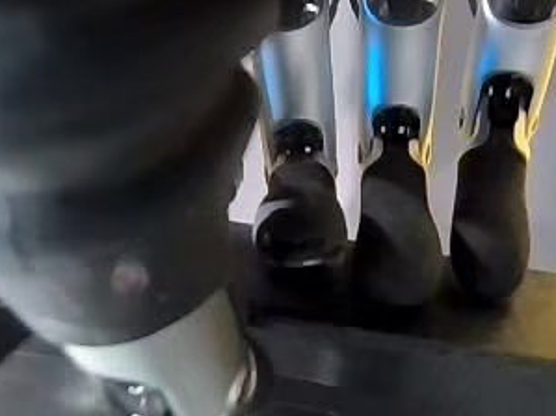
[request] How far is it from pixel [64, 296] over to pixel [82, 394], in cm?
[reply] About 12.4 cm
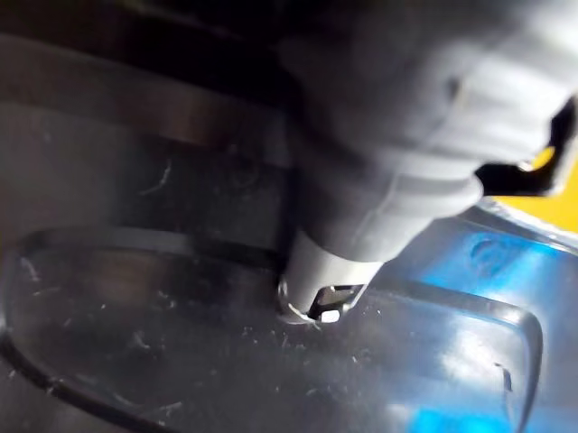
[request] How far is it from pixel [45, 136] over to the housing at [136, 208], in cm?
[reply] About 4.4 cm
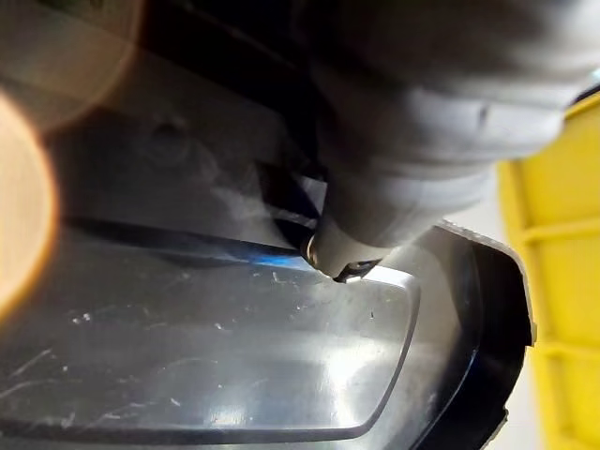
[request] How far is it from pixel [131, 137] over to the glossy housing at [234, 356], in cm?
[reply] About 12.3 cm
